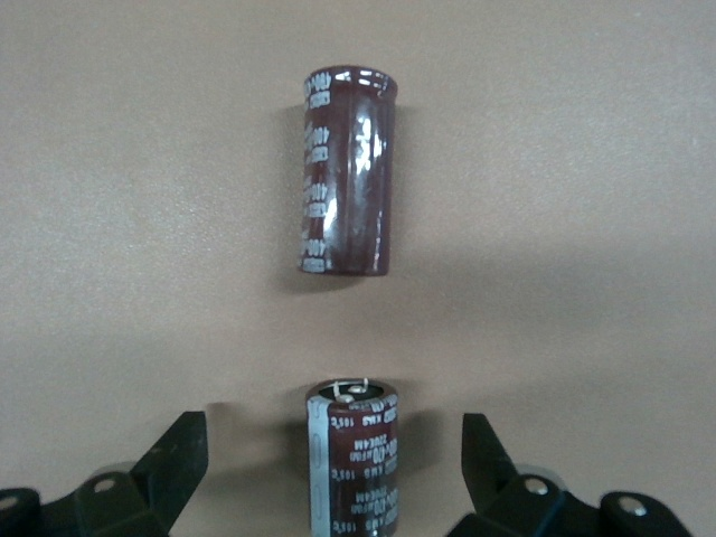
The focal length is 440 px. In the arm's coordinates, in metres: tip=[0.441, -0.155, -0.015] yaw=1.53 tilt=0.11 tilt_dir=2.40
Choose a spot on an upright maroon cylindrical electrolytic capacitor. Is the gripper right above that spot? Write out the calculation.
Upright maroon cylindrical electrolytic capacitor: pixel (352, 459)
Spot straight below the gripper: (334, 437)
Offset right in the picture ≈ 0.006 m
Offset up in the picture ≈ 0.006 m (as if seen from straight overhead; perspective puts the point's pixel below the landing spot)
Picture right, in the arm's axes = (cos(yaw), sin(yaw)) = (cos(1.53), sin(1.53)) = (0.041, 0.999)
Picture up, in the arm's axes = (-sin(yaw), cos(yaw)) = (-0.999, 0.041)
Move = offset right · picture right + offset up · picture up = 0.006 · (0.041, 0.999) + 0.006 · (-0.999, 0.041) = (-0.006, 0.006) m
New position = tip + move = (0.441, -0.155) + (-0.006, 0.006) = (0.435, -0.149) m
Distance to move = √((-0.006)² + 0.006²) = 0.008 m
Lined up (within 0.02 m)? 0.008 < 0.02, so yes
